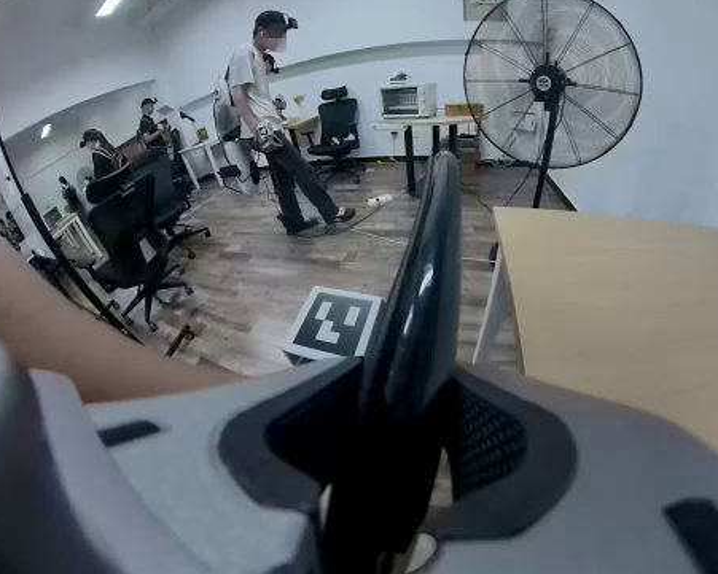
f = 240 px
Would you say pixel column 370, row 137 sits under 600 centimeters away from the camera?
yes
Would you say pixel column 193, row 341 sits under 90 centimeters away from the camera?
no
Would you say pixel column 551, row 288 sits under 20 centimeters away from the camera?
no
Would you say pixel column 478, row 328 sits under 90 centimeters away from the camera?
no
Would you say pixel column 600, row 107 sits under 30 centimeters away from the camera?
no
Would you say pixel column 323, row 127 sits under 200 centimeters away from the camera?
no
